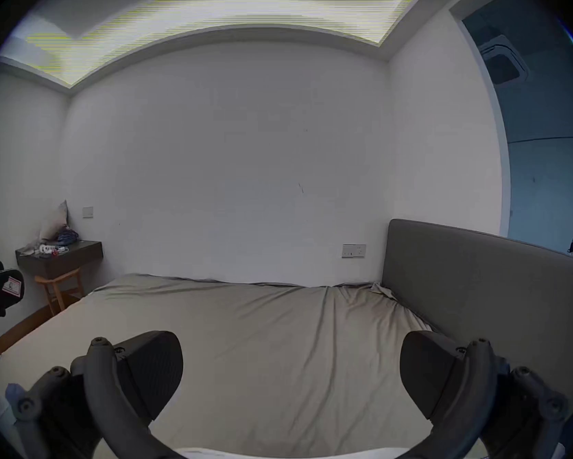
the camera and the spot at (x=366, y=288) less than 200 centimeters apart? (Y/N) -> Y
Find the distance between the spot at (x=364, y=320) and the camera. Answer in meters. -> 0.841 meters
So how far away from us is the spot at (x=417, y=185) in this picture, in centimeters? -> 103.5 centimeters
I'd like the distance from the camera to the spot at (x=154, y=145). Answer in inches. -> 42.9 inches
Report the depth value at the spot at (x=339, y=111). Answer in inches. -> 44.9 inches
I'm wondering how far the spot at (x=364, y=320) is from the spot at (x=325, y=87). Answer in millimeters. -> 1460 millimeters
